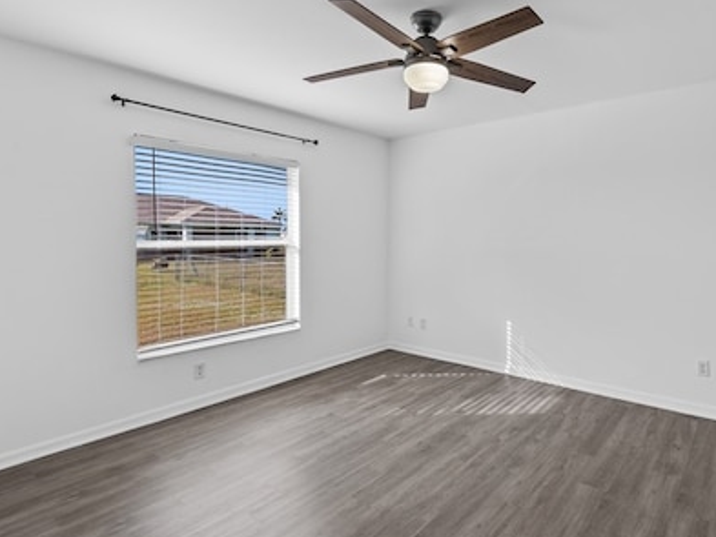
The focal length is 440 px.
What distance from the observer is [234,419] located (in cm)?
358

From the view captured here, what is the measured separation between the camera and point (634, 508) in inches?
82.6

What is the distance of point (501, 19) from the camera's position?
1.66m

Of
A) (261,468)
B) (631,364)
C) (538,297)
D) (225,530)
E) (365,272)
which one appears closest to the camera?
(225,530)

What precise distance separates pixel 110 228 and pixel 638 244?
4.02 meters

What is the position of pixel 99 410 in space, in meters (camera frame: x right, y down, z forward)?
(-1.71, 0.96, 3.40)

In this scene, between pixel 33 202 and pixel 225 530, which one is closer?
pixel 225 530

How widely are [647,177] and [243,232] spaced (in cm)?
349

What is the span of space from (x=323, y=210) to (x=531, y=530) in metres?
3.41

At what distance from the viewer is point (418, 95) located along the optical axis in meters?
2.54

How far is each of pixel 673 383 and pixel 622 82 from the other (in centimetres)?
241

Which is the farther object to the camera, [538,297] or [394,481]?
[538,297]

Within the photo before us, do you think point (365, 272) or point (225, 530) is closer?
point (225, 530)

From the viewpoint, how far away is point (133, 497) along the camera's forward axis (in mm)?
2625

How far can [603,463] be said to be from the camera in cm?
255

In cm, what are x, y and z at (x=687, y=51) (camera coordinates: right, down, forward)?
(210, -138, 241)

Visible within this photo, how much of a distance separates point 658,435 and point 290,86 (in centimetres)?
374

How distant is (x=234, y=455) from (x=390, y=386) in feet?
5.03

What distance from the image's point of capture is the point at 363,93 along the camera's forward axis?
11.6ft

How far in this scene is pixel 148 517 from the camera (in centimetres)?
243

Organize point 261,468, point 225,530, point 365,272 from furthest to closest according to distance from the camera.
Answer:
point 365,272 > point 261,468 > point 225,530

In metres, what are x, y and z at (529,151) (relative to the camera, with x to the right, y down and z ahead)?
(1.68, -1.14, 3.98)

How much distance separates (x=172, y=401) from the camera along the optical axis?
3.72 m
